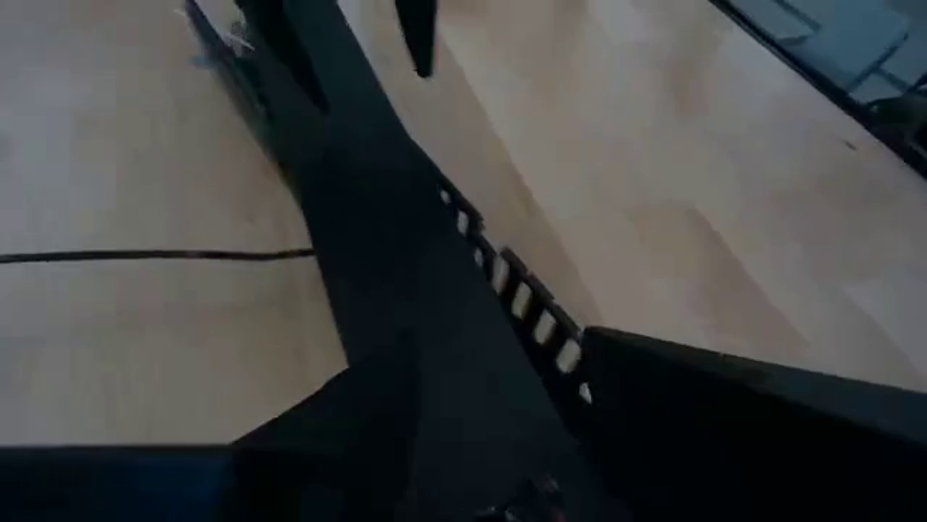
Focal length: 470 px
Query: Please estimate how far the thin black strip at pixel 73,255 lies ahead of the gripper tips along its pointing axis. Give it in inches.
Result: Close to 4.0 inches.
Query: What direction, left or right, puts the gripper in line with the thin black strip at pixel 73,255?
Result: For the thin black strip at pixel 73,255, it's left.
